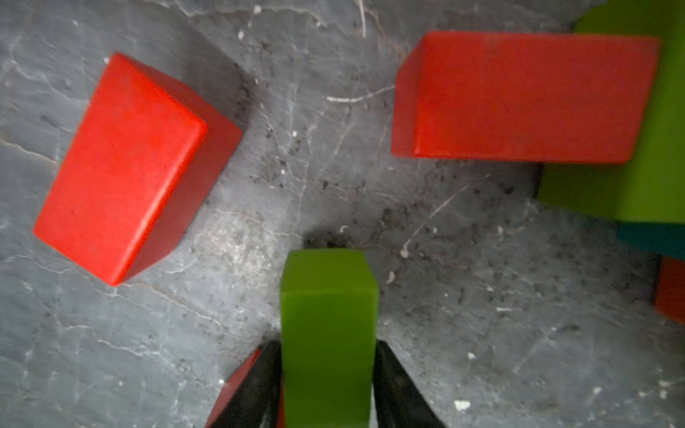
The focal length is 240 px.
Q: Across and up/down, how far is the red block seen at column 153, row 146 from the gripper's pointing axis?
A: In the tool frame, pointing the fingers straight at the red block seen at column 153, row 146 calls for a shift of 5.1 centimeters left and 7.4 centimeters up.
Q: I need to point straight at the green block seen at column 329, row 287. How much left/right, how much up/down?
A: Correction is 0.1 centimeters left and 3.7 centimeters up.
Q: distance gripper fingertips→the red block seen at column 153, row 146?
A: About 9.0 centimeters from the red block seen at column 153, row 146.
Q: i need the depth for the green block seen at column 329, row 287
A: Close to 7.2 centimeters.
